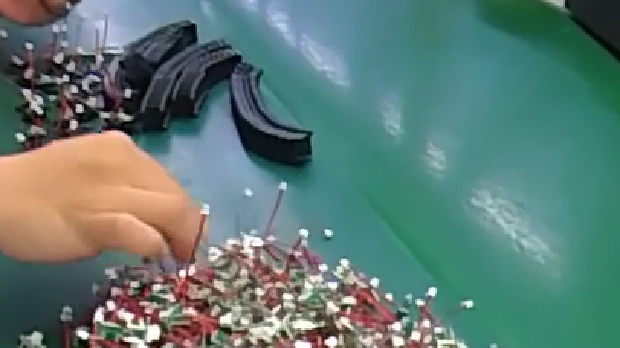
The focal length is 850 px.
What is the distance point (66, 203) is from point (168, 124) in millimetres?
255

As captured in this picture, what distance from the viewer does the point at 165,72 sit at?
30.24 inches

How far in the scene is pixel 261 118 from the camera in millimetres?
682

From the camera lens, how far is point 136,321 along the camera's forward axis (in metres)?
0.42

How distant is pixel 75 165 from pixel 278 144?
20.9cm

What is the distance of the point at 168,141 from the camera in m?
0.70

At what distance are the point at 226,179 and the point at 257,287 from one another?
266 mm

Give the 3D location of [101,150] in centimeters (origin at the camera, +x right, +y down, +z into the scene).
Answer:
(-11.7, -1.3, 47.4)

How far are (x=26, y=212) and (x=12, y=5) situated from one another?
476mm

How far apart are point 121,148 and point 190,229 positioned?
2.35 inches

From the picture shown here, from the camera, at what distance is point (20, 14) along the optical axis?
0.86m

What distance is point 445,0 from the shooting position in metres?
1.37

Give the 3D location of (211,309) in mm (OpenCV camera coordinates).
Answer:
(-51, 69, 439)

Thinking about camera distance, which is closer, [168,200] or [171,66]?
[168,200]

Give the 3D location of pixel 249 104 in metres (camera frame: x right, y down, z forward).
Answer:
(-0.050, -0.058, 0.704)

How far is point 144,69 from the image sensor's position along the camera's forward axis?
0.76m

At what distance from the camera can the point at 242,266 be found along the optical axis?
18.23 inches

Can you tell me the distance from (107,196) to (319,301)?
13.1 centimetres

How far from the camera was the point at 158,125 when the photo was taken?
0.70 metres
